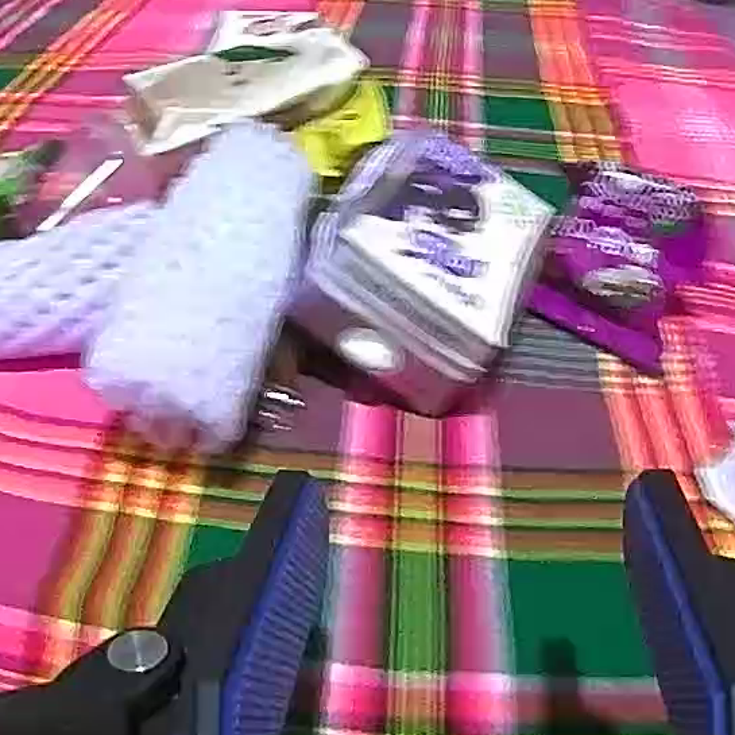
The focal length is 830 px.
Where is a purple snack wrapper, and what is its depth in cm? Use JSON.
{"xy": [629, 240], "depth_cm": 26.4}
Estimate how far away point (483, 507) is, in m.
0.207
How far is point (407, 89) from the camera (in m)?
0.412
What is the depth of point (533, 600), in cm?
18.4
